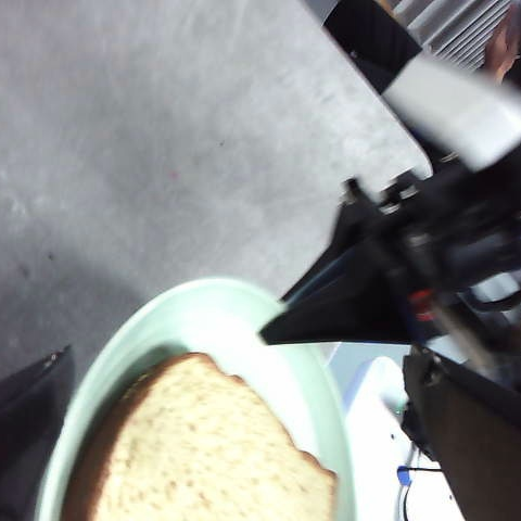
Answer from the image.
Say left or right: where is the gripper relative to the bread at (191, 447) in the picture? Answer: Right.
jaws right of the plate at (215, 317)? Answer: Yep.
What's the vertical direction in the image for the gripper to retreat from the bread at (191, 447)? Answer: Up.
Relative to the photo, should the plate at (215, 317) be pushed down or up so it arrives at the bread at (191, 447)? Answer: Down.
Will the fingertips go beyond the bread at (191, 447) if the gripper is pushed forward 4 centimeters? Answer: Yep.
